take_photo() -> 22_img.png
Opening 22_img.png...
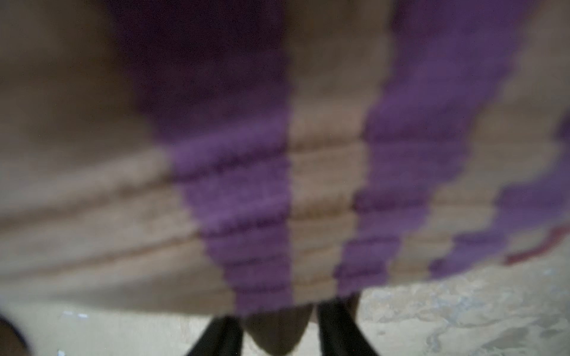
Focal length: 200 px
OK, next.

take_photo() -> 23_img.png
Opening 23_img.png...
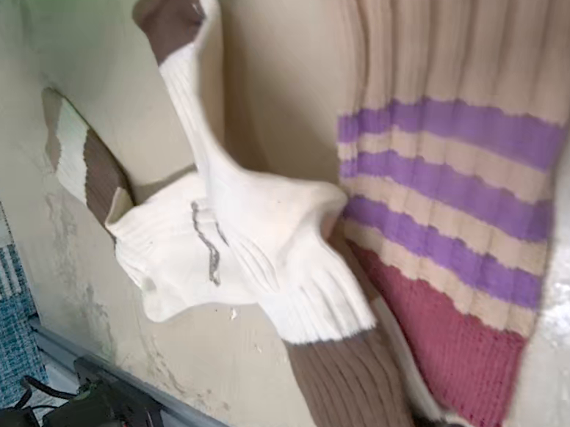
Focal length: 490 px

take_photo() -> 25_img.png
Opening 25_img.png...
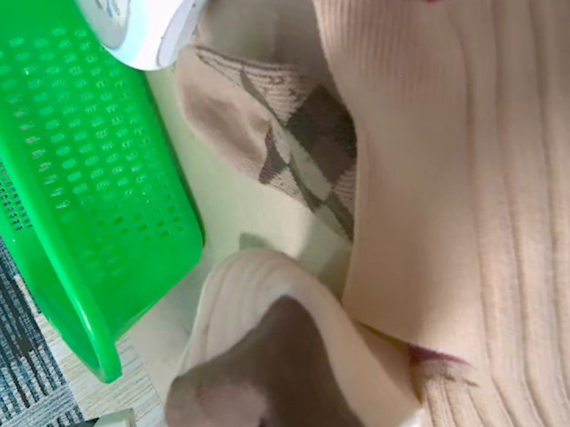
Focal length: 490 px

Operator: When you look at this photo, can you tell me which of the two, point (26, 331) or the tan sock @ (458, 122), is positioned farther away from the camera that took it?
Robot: Looking at point (26, 331) and the tan sock @ (458, 122), the one further back is point (26, 331).
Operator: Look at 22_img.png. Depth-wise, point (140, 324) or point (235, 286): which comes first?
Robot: When point (140, 324) and point (235, 286) are compared by distance to the camera, the closer is point (235, 286).
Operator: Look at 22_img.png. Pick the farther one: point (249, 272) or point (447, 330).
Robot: Comparing point (447, 330) and point (249, 272), the more distant object is point (447, 330).
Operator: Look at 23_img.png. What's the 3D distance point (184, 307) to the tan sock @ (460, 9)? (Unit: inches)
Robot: The tan sock @ (460, 9) lies at a distance from point (184, 307) of about 10.0 inches.
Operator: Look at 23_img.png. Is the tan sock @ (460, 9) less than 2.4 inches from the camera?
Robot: Nope
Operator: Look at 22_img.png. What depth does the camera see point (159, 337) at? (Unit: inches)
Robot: Seen from the camera, point (159, 337) lies at a depth of 4.8 inches.
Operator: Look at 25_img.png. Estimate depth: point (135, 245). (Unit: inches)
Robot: The depth at point (135, 245) is 12.0 inches.
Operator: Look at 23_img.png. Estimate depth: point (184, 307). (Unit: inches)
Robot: The picture puts point (184, 307) at a depth of 13.2 inches.
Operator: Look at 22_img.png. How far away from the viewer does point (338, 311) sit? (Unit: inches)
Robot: From the lens, point (338, 311) is about 2.8 inches away.
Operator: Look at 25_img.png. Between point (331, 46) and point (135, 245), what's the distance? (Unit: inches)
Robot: A straight line from point (331, 46) to point (135, 245) would be 8.0 inches long.
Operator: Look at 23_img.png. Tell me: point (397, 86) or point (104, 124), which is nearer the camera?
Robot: Measured from the camera, the closer of point (397, 86) and point (104, 124) is point (397, 86).
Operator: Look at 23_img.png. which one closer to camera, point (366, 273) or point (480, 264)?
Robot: From the camera's viewpoint, the closer of point (366, 273) and point (480, 264) is point (480, 264).
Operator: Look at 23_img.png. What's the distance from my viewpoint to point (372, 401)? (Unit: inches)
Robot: The camera sees point (372, 401) at a depth of 7.8 inches.
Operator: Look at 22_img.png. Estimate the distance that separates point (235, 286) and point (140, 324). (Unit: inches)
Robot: A string stretched from point (235, 286) to point (140, 324) would measure 3.5 inches.
